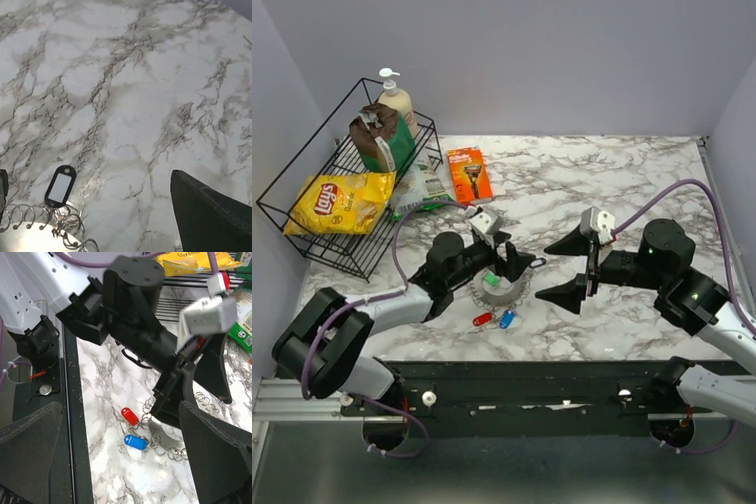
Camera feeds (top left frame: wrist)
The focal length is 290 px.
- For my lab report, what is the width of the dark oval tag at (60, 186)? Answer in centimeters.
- Just about 2.1 centimeters.
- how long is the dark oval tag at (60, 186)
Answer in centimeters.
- It's about 4.8 centimeters long.
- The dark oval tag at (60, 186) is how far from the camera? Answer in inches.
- Approximately 11.4 inches.
